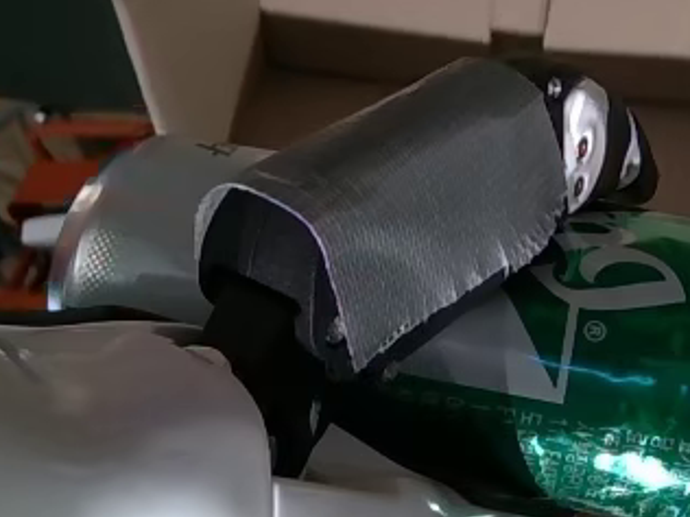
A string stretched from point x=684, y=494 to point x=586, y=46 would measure 23.7 cm.
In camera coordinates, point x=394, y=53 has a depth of 34.5 cm.
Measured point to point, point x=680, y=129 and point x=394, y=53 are 12.2 cm apart.
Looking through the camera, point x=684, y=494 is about 12.3 cm away.
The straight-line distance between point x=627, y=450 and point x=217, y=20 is 22.7 cm.
